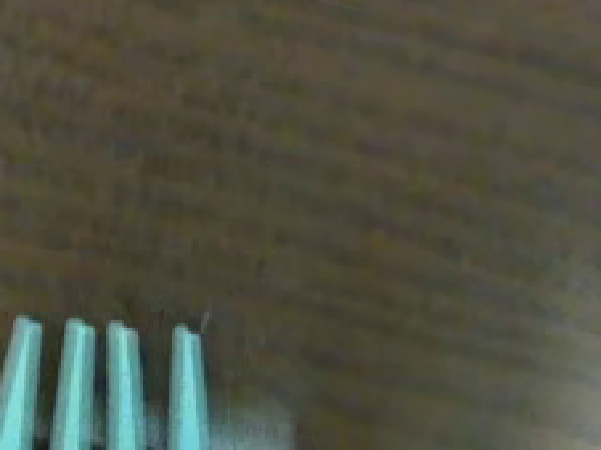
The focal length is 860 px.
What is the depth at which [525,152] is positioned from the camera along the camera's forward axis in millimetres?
86

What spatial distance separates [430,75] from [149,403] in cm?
4.0

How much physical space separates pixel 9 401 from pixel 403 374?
0.04 m

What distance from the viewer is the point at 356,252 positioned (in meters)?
0.09

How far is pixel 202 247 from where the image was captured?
0.08m

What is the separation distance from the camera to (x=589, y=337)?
93 mm

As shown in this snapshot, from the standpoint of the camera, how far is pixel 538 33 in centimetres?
8.3

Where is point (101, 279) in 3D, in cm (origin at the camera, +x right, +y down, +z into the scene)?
(-1.9, 0.5, 8.1)

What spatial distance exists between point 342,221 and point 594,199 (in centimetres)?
2.4

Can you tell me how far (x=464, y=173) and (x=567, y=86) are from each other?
0.01m

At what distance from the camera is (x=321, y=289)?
3.38 inches

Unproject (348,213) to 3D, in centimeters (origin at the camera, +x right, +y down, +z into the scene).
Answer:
(0.4, -0.1, 8.4)

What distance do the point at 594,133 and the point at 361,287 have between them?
0.03m

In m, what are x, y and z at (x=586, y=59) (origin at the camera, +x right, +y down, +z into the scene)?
(0.024, -0.014, 0.085)

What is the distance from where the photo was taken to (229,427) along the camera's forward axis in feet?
0.29

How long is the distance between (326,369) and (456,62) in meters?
0.03

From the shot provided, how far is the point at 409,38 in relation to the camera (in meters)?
0.08

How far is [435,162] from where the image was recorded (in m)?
0.09
